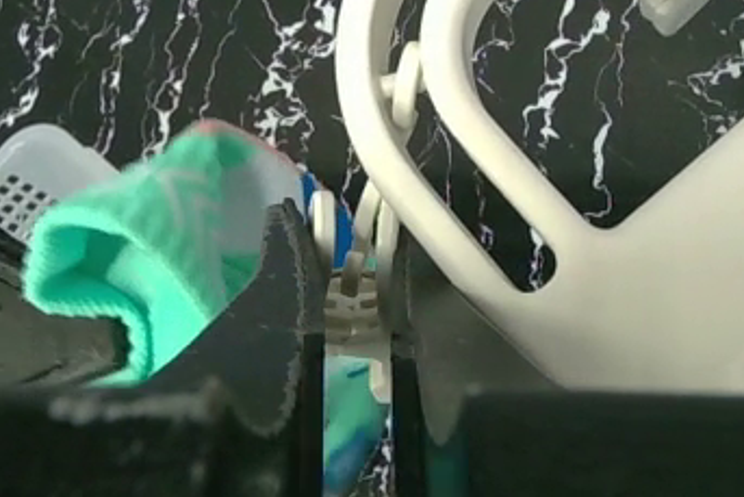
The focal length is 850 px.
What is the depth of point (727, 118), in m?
0.572
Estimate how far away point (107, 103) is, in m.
0.740
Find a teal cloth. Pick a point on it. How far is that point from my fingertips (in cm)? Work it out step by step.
Where the fingertips would meet: pixel (363, 239), depth ≈ 14.9 cm
Teal cloth: pixel (131, 250), depth ≈ 18.1 cm
Forward = object depth - fingertip depth = 18.1 - 14.9 = 3.2 cm
Right of the fingertips ≈ -5.0 cm
Down from the fingertips ≈ 0.7 cm
Total distance = sqrt(forward^2 + right^2 + down^2) = sqrt(3.2^2 + (-5.0)^2 + 0.7^2) = 6.0 cm
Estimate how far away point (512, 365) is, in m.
0.083
